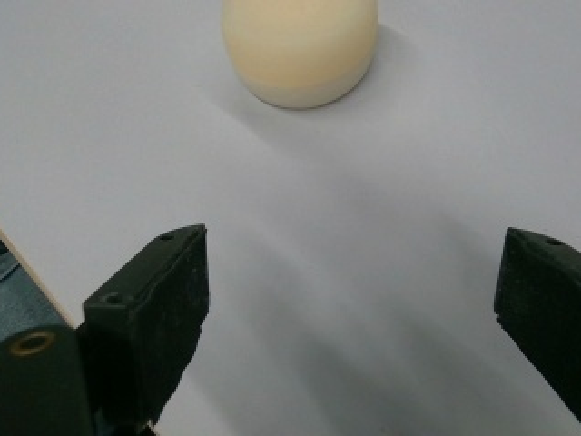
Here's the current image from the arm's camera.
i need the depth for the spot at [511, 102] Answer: Approximately 0.157 metres.
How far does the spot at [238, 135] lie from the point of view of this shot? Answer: About 0.171 metres.
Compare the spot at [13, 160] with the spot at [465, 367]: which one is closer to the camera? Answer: That would be the spot at [465, 367].
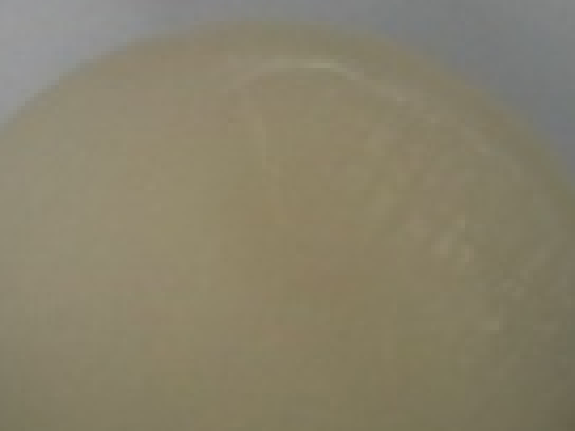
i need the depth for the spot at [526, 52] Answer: Approximately 0.132 metres.
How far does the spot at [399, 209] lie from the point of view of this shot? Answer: About 0.071 metres.
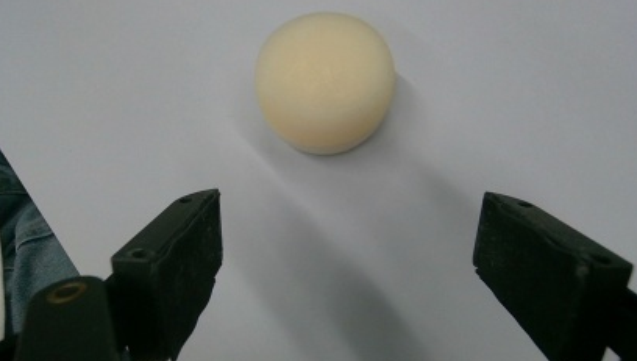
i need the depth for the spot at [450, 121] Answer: Approximately 0.175 metres.
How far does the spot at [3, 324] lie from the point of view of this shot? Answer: About 0.246 metres.
